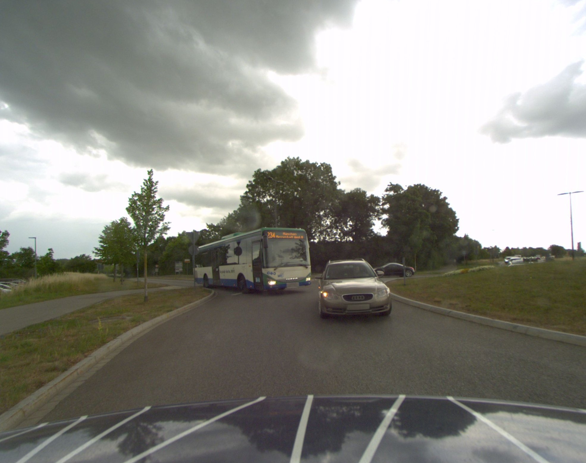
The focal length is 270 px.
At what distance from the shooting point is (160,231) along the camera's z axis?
1143cm

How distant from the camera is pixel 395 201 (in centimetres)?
3604

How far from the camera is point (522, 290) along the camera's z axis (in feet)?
25.0

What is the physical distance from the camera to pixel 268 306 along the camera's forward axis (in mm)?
9540

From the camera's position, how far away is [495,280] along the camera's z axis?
31.3 ft

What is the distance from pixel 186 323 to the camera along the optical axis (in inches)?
302

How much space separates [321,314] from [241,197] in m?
36.7

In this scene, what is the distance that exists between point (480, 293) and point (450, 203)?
4111 cm

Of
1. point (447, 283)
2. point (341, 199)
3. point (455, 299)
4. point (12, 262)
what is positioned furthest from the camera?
point (341, 199)

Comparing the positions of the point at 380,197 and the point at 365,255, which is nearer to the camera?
the point at 365,255

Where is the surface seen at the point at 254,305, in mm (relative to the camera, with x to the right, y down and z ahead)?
(-1398, 2782, 10067)

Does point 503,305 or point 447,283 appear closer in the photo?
point 503,305

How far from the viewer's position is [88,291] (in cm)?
1907

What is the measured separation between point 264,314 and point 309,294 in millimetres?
4986

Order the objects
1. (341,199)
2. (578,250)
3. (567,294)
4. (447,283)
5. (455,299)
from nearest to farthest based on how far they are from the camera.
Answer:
1. (567,294)
2. (455,299)
3. (447,283)
4. (578,250)
5. (341,199)

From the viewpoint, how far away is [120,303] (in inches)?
485

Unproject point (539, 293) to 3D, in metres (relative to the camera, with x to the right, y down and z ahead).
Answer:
(6.90, 1.70, 6.97)

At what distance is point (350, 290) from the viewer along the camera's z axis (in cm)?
627

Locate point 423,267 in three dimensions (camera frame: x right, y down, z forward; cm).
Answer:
(2021, 550, 3996)

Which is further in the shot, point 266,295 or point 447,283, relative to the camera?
point 266,295

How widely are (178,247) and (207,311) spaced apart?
67.8 m

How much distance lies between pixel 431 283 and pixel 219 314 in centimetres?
984

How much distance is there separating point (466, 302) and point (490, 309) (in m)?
1.08
